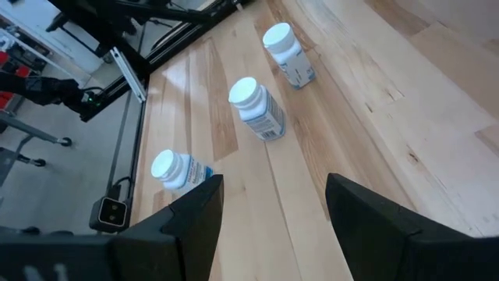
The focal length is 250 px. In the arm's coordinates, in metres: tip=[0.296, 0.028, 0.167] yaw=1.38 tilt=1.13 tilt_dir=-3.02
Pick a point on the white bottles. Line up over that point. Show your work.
White bottles: pixel (256, 105)
Going straight down, the gripper lands at: (369, 267)
Offset right in the picture ≈ -0.069 m
Offset up in the picture ≈ 0.176 m
Picture right, in the arm's axes = (cos(yaw), sin(yaw)) = (cos(1.38), sin(1.38)) = (0.190, 0.982)
Picture up, in the arm's axes = (-sin(yaw), cos(yaw)) = (-0.982, 0.190)
Move = offset right × picture right + offset up × picture up = -0.069 × (0.190, 0.982) + 0.176 × (-0.982, 0.190) = (-0.186, -0.034) m
New position = tip + move = (0.296, 0.028) + (-0.186, -0.034) = (0.110, -0.006) m
Distance to move = √((-0.186)² + (-0.034)²) = 0.189 m
Lined up to begin with (within 0.02 m)? 0.189 ≥ 0.02, so no
